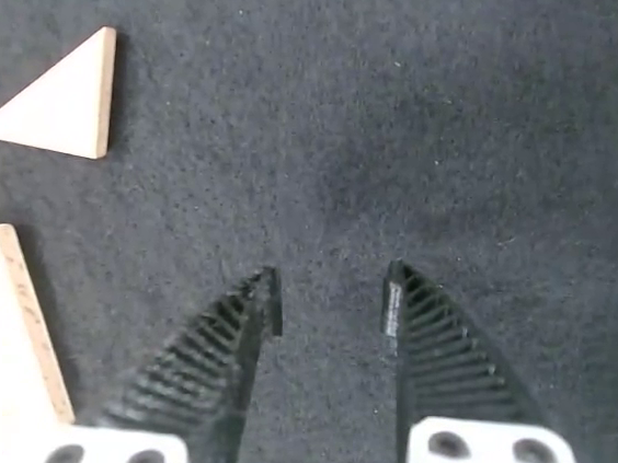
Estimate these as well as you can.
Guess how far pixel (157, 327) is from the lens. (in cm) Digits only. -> 15.8
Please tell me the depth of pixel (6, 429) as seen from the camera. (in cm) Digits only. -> 16.7
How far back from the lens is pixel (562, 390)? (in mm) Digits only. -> 150
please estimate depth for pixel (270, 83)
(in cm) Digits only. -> 13.6
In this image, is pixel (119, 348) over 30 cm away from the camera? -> no
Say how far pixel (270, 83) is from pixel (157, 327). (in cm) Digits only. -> 8.3
